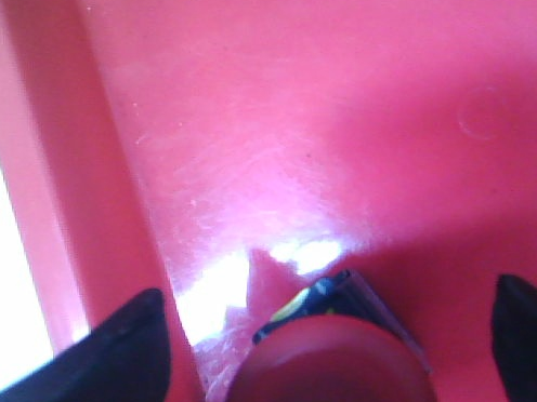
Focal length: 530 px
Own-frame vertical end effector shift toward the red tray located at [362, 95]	Up
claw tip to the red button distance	3.1 cm
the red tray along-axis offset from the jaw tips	7.1 cm
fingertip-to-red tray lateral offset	Right by 0.8 cm
